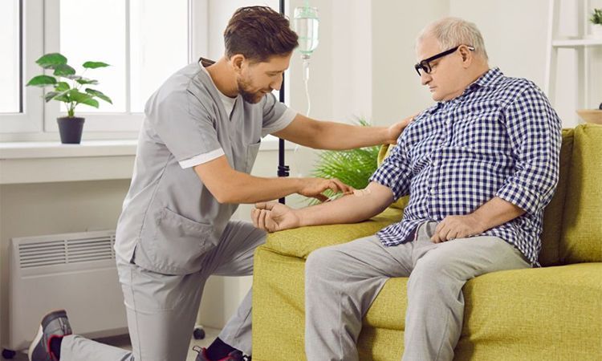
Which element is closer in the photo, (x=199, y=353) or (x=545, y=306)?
(x=545, y=306)

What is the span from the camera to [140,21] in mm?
3646

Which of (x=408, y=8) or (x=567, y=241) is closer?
(x=567, y=241)

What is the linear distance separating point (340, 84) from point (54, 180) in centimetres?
138

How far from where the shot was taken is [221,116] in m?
2.37

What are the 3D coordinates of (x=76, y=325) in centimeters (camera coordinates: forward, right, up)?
(313, -82, -53)

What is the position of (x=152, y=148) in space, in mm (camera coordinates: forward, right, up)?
(2357, -409, 88)

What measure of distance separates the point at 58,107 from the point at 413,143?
1547 mm

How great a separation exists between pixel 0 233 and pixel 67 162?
0.37m

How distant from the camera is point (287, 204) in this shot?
355 cm

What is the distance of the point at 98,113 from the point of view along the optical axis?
3.50 meters

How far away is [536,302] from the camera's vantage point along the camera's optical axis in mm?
1866

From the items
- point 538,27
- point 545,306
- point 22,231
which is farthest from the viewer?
point 538,27

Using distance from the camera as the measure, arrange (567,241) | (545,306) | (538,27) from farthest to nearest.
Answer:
(538,27) → (567,241) → (545,306)

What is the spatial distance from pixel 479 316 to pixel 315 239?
53 centimetres

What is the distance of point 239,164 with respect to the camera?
2.50 metres

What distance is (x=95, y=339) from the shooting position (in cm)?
325

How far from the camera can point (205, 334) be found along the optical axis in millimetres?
3461

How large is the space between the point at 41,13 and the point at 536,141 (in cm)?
201

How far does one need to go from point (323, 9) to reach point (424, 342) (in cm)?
215

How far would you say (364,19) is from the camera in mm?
3729

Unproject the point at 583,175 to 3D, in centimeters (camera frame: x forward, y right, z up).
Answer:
(229, 76, 1)

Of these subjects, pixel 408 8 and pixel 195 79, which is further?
pixel 408 8
